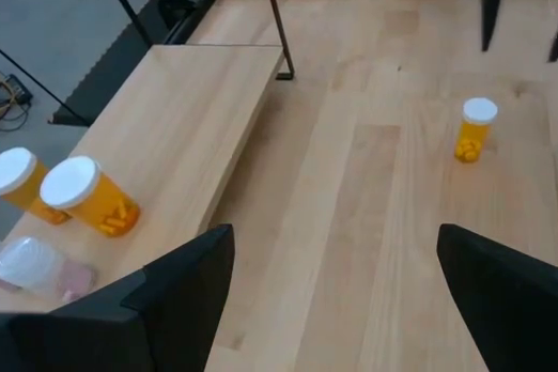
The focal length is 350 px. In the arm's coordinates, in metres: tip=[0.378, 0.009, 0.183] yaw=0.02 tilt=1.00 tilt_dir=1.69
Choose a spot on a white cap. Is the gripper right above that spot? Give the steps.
White cap: at (71, 180)
Spot straight below the gripper: (356, 358)
Offset right in the image ≈ -0.201 m
Offset up in the image ≈ 0.108 m
Image right, in the arm's axes = (cos(yaw), sin(yaw)) = (cos(0.02), sin(0.02)) = (1.000, 0.020)
Image up, in the arm's axes = (-sin(yaw), cos(yaw)) = (-0.020, 1.000)
Move = offset right × image right + offset up × image up = -0.201 × (1.000, 0.020) + 0.108 × (-0.020, 1.000) = (-0.203, 0.104) m
New position = tip + move = (0.378, 0.009) + (-0.203, 0.104) = (0.175, 0.113) m
Distance to move = √((-0.203)² + 0.104²) = 0.228 m
Lined up (within 0.02 m)? 0.228 ≥ 0.02, so no
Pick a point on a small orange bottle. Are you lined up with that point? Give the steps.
Small orange bottle: at (479, 109)
Spot straight below the gripper: (356, 358)
Offset right in the image ≈ 0.119 m
Offset up in the image ≈ 0.170 m
Image right, in the arm's axes = (cos(yaw), sin(yaw)) = (cos(0.02), sin(0.02)) = (1.000, 0.020)
Image up, in the arm's axes = (-sin(yaw), cos(yaw)) = (-0.020, 1.000)
Move = offset right × image right + offset up × image up = 0.119 × (1.000, 0.020) + 0.170 × (-0.020, 1.000) = (0.116, 0.172) m
New position = tip + move = (0.378, 0.009) + (0.116, 0.172) = (0.494, 0.181) m
Distance to move = √(0.116² + 0.172²) = 0.207 m
Lined up (within 0.02 m)? 0.207 ≥ 0.02, so no
